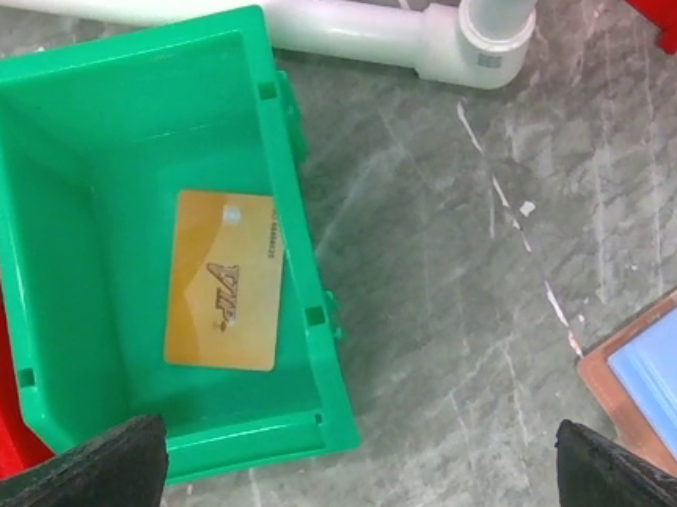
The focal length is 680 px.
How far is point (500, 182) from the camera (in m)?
0.34
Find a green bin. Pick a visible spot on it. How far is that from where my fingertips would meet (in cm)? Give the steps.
Where the fingertips would meet: pixel (358, 433), depth ≈ 14.9 cm
Green bin: pixel (123, 44), depth ≈ 25.8 cm
Ahead = object depth - fingertip depth = 25.8 - 14.9 = 10.9 cm
Right of the fingertips ≈ -9.5 cm
Down from the fingertips ≈ -13.6 cm
Distance = sqrt(ahead^2 + right^2 + down^2) = sqrt(10.9^2 + (-9.5)^2 + (-13.6)^2) = 19.8 cm
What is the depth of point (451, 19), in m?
0.31
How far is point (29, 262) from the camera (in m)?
0.26
